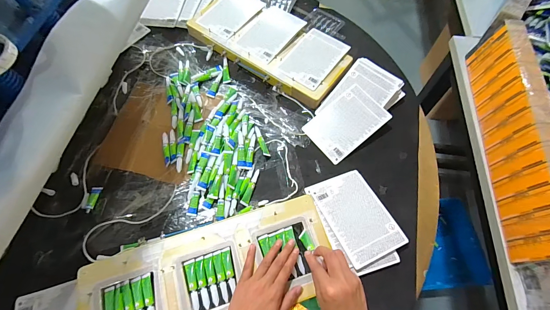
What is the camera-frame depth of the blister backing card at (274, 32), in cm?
70.2
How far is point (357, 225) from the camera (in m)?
0.527
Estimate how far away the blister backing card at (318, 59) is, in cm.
66.9
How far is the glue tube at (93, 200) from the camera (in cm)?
54.5
